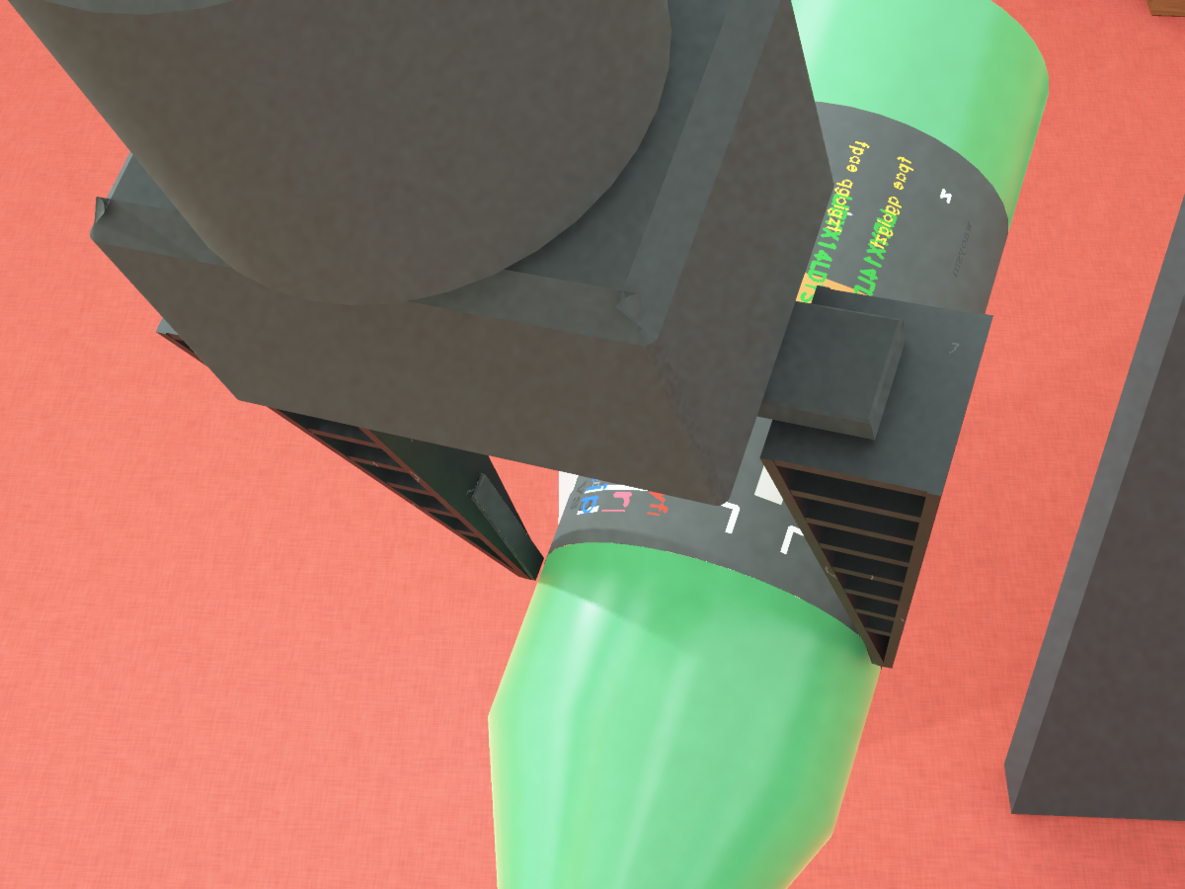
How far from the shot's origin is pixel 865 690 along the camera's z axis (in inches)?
14.71

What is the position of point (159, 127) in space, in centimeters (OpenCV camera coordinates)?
(-4.4, -3.2, 18.6)

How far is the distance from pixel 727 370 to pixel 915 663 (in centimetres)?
131.0

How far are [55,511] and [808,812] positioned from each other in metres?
1.352

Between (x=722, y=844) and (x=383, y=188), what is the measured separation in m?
0.195

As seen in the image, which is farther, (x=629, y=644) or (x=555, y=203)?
(x=629, y=644)

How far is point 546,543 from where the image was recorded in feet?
5.219

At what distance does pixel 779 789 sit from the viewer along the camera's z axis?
1.150 feet

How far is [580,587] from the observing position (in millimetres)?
367

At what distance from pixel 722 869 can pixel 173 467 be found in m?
1.359

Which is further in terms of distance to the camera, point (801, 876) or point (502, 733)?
point (801, 876)

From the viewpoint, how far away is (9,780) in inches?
55.45

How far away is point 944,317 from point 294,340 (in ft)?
0.306

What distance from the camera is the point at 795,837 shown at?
1.174 feet

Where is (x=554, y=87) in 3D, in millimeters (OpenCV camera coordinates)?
(-4, -38, 192)

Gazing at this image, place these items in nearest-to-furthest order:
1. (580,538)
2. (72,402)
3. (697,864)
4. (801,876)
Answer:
(697,864), (580,538), (801,876), (72,402)

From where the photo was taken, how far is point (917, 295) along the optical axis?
0.387 meters

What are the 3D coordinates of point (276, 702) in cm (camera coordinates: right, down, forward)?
(-25.5, 20.9, 146.5)

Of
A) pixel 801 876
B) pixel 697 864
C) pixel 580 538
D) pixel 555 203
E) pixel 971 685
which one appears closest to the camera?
pixel 555 203

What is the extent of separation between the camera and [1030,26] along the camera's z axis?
218.7 cm

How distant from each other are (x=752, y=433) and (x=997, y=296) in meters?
1.522

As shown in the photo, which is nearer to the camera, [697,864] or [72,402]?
[697,864]

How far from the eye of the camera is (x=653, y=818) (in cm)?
34.6
